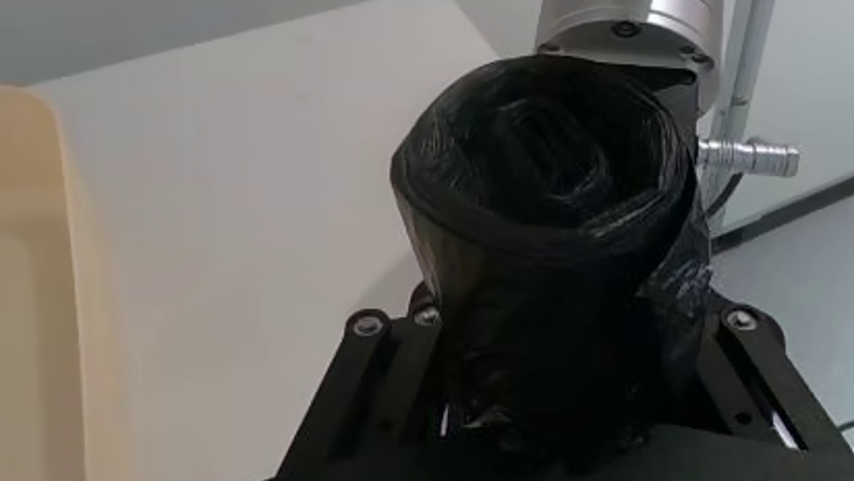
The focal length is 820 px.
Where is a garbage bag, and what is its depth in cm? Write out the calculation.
Pixel: (548, 175)
Edge pixels: (518, 59), (608, 458)
Size in pixels = sqrt((608 - 518)**2 + (458 - 59)**2) = 409 px
Real size ~ 6.1 cm
Distance = focal length * real size / size in pixels = 820 * 6.1 / 409 = 12.2 cm
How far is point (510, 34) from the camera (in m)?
0.98
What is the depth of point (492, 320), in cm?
11.8
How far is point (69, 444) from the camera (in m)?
0.38
